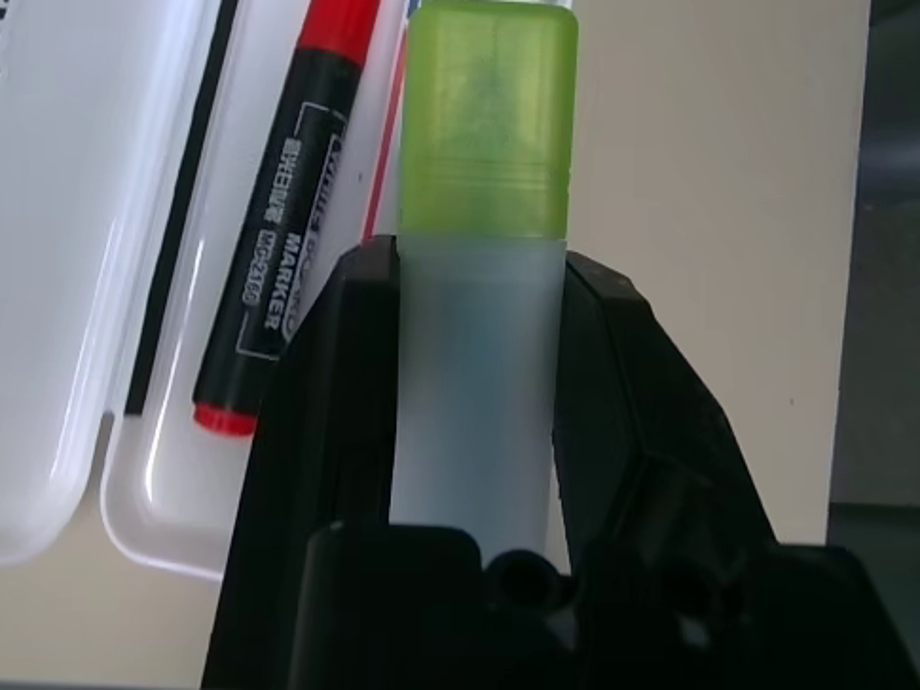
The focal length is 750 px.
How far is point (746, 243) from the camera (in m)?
0.174
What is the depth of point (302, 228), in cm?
17.5
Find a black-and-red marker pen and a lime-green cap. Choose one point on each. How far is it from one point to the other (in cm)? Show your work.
Black-and-red marker pen: at (279, 234), depth: about 17.3 cm
Lime-green cap: at (486, 143), depth: about 10.8 cm
Difference across the image: about 4.4 cm
Depth difference = 17.3 - 10.8 = 6.5 cm
Total distance = sqrt(difference across the image^2 + depth difference^2) = sqrt(4.4^2 + 6.5^2) = 7.8 cm
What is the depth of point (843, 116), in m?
0.177
